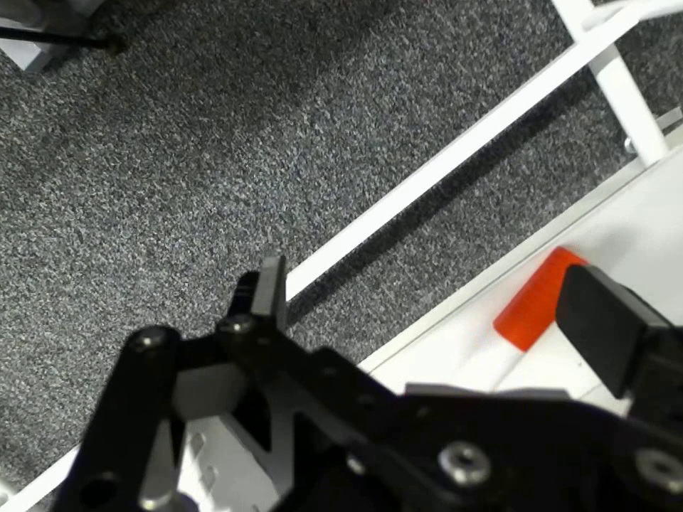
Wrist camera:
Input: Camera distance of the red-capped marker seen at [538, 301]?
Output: around 20.3 cm
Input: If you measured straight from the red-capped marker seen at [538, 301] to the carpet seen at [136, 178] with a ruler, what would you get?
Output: around 76.9 cm
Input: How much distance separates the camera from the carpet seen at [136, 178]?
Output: around 81.8 cm
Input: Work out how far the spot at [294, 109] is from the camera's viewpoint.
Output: around 81.7 cm
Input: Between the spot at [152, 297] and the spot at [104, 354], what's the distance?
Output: around 15.6 cm
